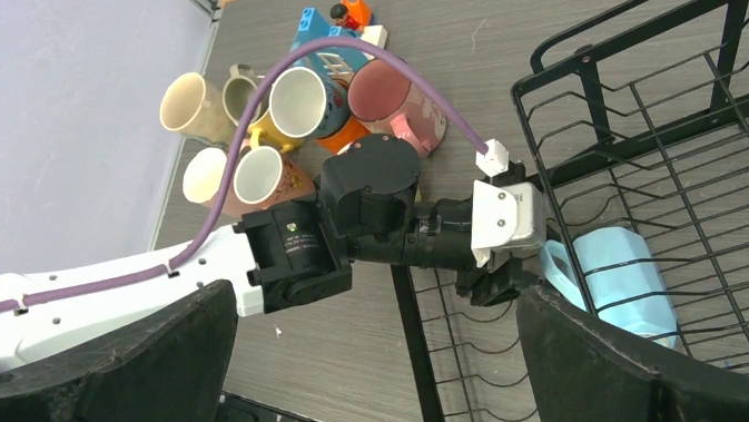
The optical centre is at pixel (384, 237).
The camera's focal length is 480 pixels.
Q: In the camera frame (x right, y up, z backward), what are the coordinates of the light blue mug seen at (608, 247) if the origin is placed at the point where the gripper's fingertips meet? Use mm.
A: (203, 9, -279)
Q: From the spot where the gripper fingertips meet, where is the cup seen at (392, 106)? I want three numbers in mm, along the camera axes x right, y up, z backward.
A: (12, 167, -399)
